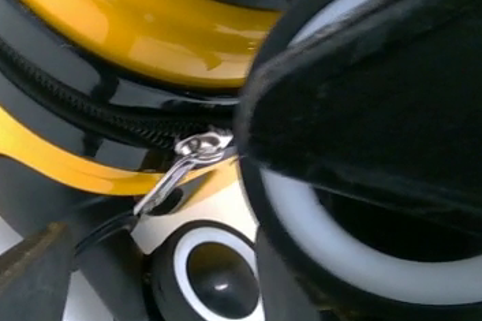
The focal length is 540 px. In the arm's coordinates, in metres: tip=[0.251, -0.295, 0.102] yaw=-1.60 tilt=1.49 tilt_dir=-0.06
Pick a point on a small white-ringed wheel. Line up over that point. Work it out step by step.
Small white-ringed wheel: pixel (212, 290)
Going straight down, the gripper lands at: (160, 232)
Error right in the picture ≈ 0.032 m
Error up in the picture ≈ 0.002 m
Picture right, in the arm's axes = (cos(yaw), sin(yaw)) = (cos(-1.60), sin(-1.60)) = (-0.029, -1.000)
Picture up, in the arm's axes = (-sin(yaw), cos(yaw)) = (1.000, -0.029)
Move = error right · picture right + error up · picture up = 0.032 · (-0.029, -1.000) + 0.002 · (1.000, -0.029) = (0.001, -0.032) m
Goal = tip + move = (0.251, -0.295) + (0.001, -0.032) = (0.252, -0.327) m
Distance to move = √(0.001² + (-0.032)²) = 0.032 m
Already lined up (within 0.02 m)? 0.032 ≥ 0.02, so no
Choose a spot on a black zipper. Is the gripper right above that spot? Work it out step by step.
Black zipper: pixel (15, 58)
Going straight down, the gripper lands at: (160, 232)
Error right in the picture ≈ -0.048 m
Error up in the picture ≈ 0.029 m
Picture right, in the arm's axes = (cos(yaw), sin(yaw)) = (cos(-1.60), sin(-1.60)) = (-0.029, -1.000)
Picture up, in the arm's axes = (-sin(yaw), cos(yaw)) = (1.000, -0.029)
Move = error right · picture right + error up · picture up = -0.048 · (-0.029, -1.000) + 0.029 · (1.000, -0.029) = (0.030, 0.047) m
Goal = tip + move = (0.251, -0.295) + (0.030, 0.047) = (0.281, -0.248) m
Distance to move = √(0.030² + 0.047²) = 0.056 m
Lined up (within 0.02 m)? 0.056 ≥ 0.02, so no
